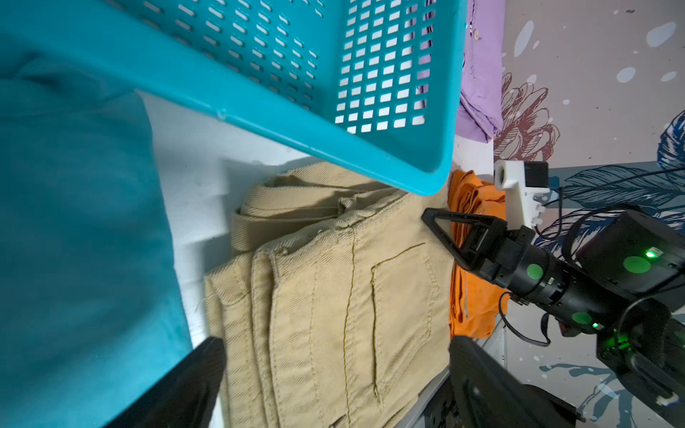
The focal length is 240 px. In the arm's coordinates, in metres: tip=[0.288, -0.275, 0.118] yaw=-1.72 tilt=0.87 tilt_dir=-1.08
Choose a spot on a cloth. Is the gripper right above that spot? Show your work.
Cloth: pixel (336, 295)
Spot straight below the gripper: (243, 288)
Error right in the image ≈ 0.073 m
Error up in the image ≈ -0.017 m
Image right, in the arm's axes = (cos(yaw), sin(yaw)) = (cos(-1.72), sin(-1.72)) = (-0.149, -0.989)
Image up, in the arm's axes = (-sin(yaw), cos(yaw)) = (0.989, -0.149)
Move = error right × image right + error up × image up = 0.073 × (-0.149, -0.989) + (-0.017) × (0.989, -0.149) = (-0.028, -0.070) m
Goal = tip + move = (0.288, -0.275) + (-0.028, -0.070) = (0.260, -0.345) m
Length of the move = √((-0.028)² + (-0.070)²) = 0.075 m
Lined up (within 0.02 m)? 0.075 ≥ 0.02, so no
